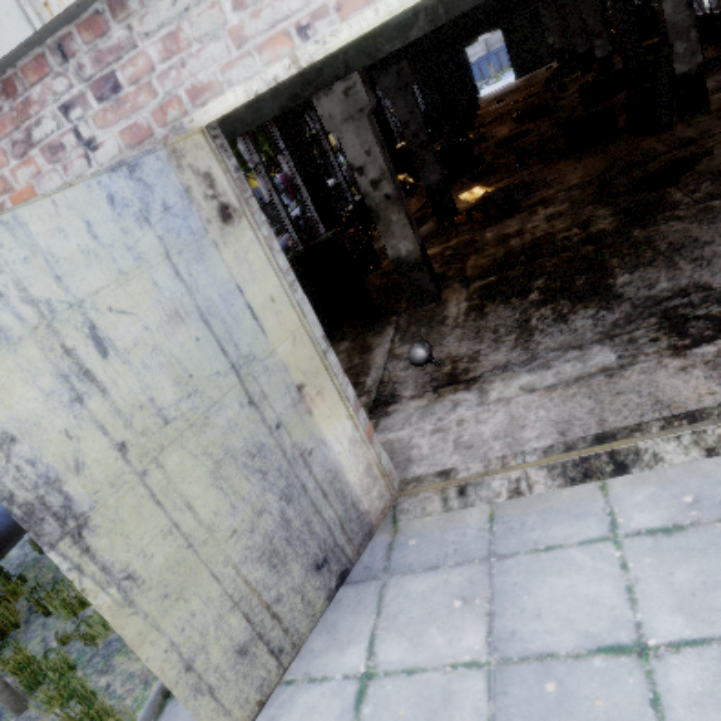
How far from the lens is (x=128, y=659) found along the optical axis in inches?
224

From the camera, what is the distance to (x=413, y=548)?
539cm

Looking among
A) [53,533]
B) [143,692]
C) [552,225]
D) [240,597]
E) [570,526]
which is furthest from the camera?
[552,225]

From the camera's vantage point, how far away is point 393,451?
6881 mm

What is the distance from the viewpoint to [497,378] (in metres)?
7.36

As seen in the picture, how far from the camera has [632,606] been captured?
3936mm

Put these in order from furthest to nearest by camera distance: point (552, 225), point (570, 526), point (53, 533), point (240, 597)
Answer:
point (552, 225) → point (570, 526) → point (240, 597) → point (53, 533)

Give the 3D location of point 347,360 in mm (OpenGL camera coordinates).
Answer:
(-231, -40, -10207)

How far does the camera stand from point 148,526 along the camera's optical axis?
3.80 metres

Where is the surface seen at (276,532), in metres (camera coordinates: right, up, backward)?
(-0.69, -1.42, -4.65)

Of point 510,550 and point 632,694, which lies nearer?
point 632,694

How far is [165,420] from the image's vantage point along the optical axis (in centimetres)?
402

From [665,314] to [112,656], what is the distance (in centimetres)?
726

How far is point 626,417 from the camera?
5621mm

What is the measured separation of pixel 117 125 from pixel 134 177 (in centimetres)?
102

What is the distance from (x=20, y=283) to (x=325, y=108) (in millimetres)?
7339

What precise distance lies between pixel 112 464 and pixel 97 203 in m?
1.70

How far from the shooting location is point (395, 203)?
10158mm

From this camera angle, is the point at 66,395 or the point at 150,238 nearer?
the point at 66,395

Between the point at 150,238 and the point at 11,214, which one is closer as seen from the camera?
the point at 11,214

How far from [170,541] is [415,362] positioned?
5.18 meters

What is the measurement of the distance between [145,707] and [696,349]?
6307 millimetres

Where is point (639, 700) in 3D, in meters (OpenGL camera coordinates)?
(1.67, -2.04, -3.37)
